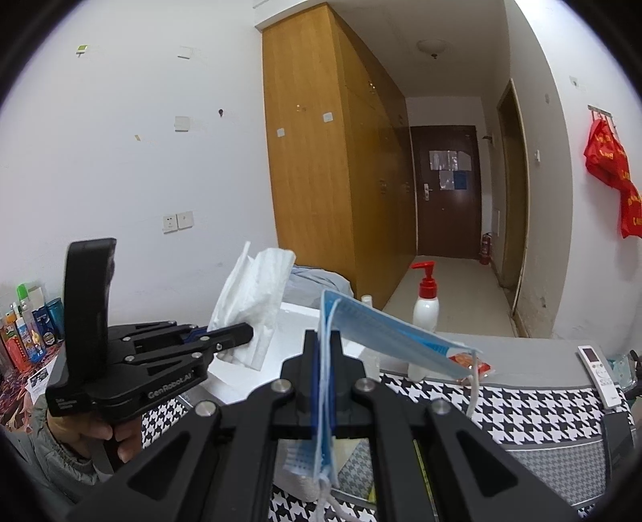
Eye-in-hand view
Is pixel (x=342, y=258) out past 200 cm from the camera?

No.

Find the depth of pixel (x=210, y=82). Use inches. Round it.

40 in from the camera.

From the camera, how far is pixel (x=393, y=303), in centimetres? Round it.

The depth is 228 cm.

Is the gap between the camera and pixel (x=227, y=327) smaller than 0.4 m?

Yes.

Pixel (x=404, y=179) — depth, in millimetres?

Roughly 2752 mm from the viewpoint.

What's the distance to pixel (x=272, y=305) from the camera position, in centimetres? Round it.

Pixel (x=272, y=305) sits about 22 cm away.

